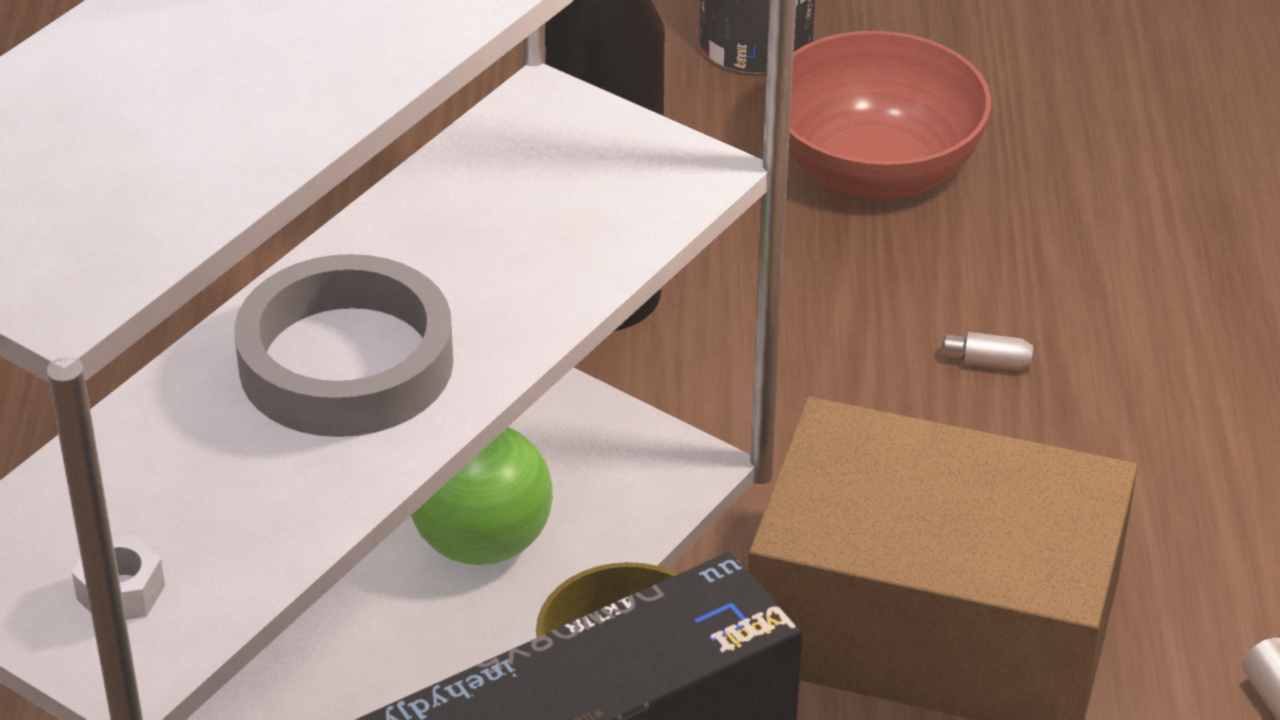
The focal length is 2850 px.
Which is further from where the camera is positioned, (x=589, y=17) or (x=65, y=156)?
(x=589, y=17)

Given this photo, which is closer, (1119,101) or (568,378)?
(568,378)

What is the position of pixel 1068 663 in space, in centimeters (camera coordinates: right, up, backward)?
(20.8, -14.7, -138.5)

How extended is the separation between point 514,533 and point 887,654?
200 millimetres

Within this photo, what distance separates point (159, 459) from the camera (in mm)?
1258

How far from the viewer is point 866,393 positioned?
63.40 inches

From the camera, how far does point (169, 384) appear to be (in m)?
1.295

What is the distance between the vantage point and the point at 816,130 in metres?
1.773

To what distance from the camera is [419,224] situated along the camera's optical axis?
4.528 ft

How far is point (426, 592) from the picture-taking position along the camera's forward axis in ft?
4.850

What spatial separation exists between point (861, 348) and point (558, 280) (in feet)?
1.097

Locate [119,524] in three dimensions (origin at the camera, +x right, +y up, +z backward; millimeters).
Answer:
(-224, -71, -1229)

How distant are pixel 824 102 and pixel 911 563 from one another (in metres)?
0.467

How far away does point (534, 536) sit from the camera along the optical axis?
4.834 ft

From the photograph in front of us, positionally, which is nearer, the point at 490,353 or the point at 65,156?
the point at 65,156

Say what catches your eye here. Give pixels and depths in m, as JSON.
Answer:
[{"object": "plug", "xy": [989, 351], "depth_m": 1.614}, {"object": "bowl", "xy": [884, 113], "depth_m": 1.787}]

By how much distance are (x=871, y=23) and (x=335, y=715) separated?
68.0 centimetres

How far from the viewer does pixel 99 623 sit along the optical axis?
1080 millimetres
